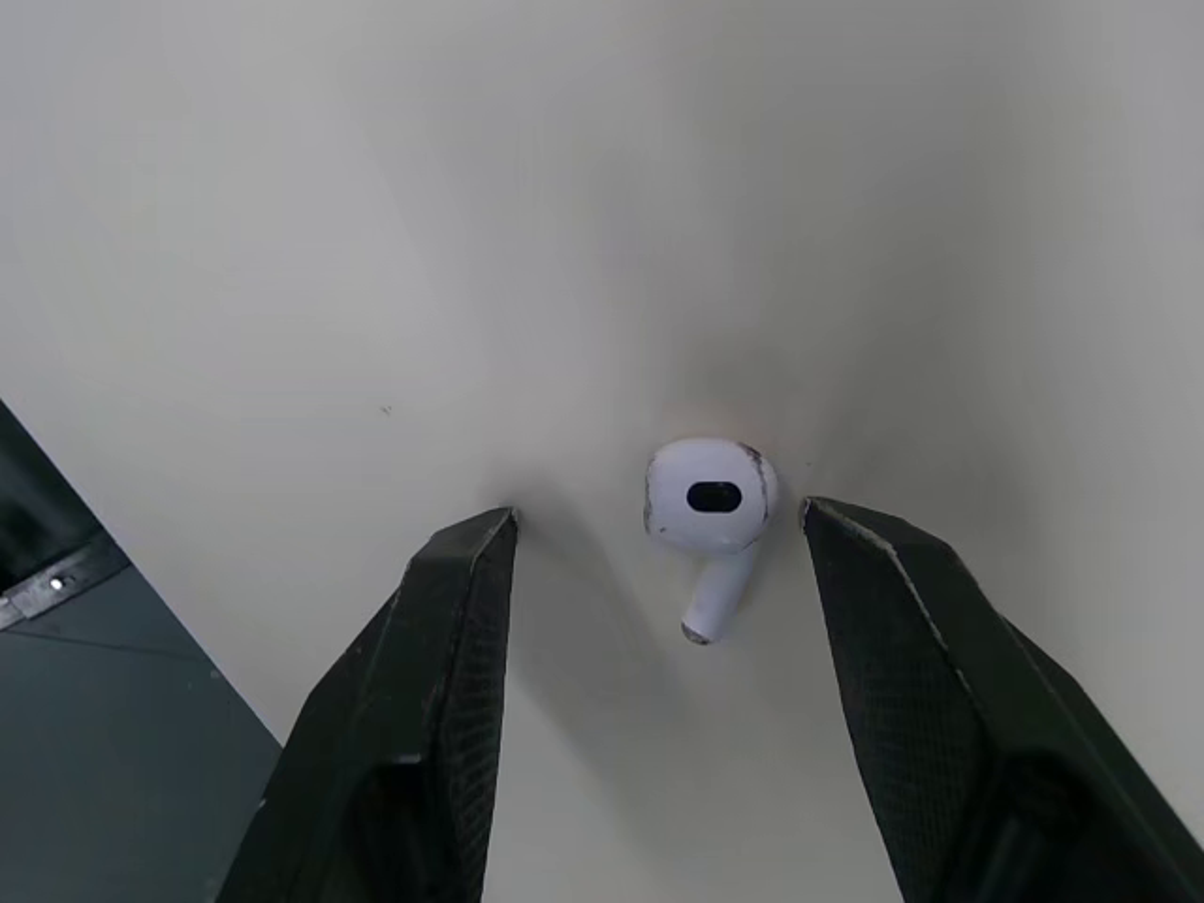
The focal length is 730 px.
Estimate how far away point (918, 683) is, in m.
0.069
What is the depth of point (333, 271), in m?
0.094
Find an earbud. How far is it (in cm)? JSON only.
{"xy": [712, 488], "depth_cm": 9.7}
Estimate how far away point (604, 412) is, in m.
0.098
